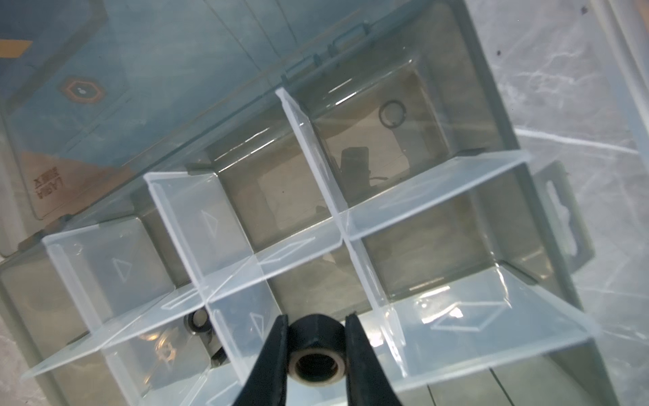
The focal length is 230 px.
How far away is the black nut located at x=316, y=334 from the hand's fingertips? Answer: 1.7 centimetres
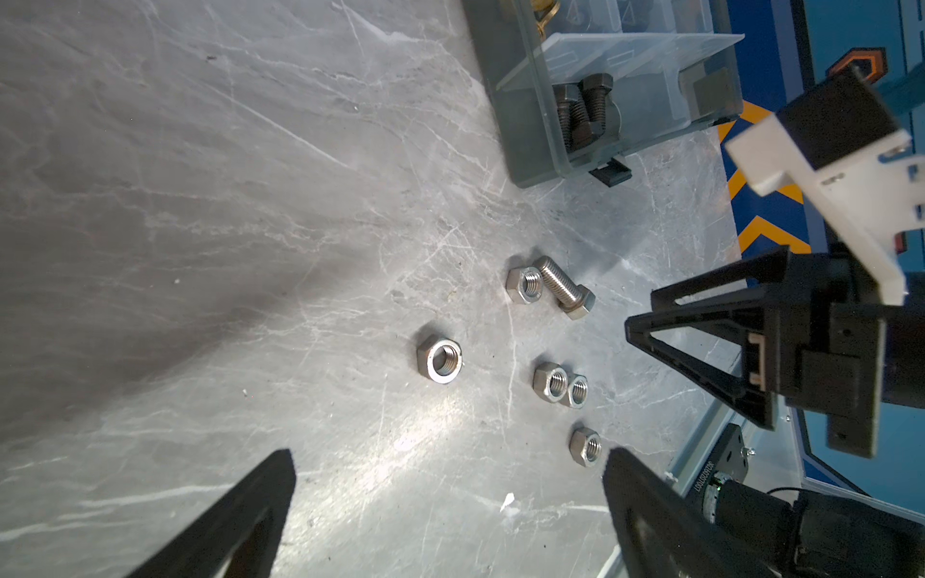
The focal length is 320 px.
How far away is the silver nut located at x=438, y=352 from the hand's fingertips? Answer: 9.9 centimetres
